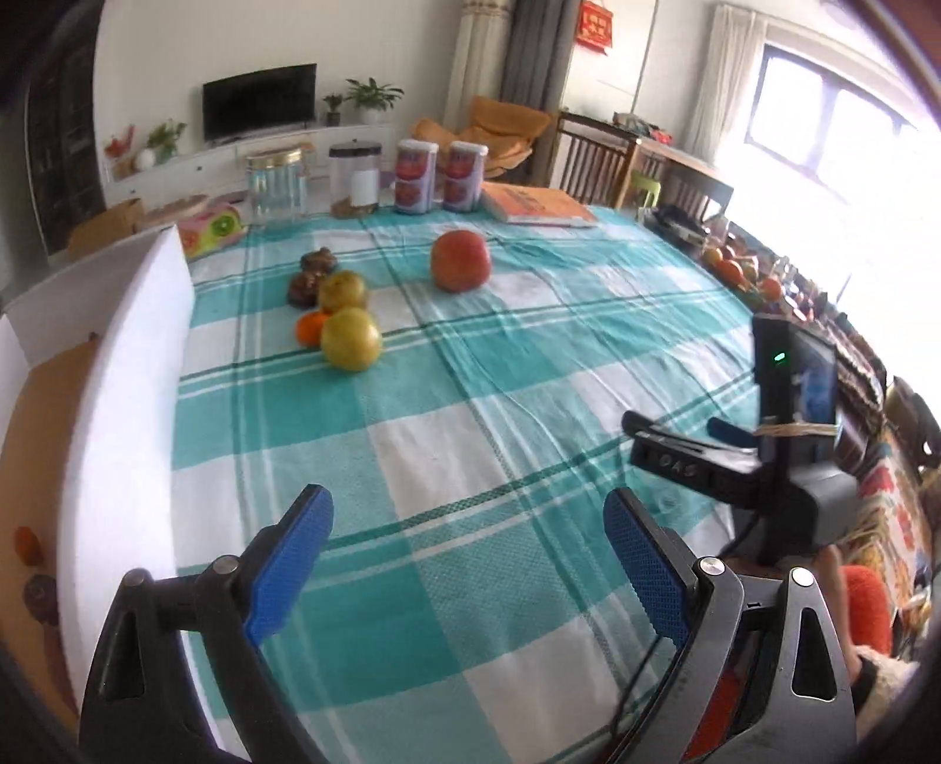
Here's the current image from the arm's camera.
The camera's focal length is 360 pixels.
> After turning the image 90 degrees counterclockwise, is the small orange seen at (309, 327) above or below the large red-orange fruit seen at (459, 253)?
Below
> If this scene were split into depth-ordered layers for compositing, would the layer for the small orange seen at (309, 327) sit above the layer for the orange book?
Yes
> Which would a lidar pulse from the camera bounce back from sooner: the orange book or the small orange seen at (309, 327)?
The small orange
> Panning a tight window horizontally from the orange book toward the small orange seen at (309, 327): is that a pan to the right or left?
Left
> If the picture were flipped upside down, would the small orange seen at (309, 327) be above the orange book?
Yes
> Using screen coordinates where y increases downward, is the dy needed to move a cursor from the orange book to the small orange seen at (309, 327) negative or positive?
Positive
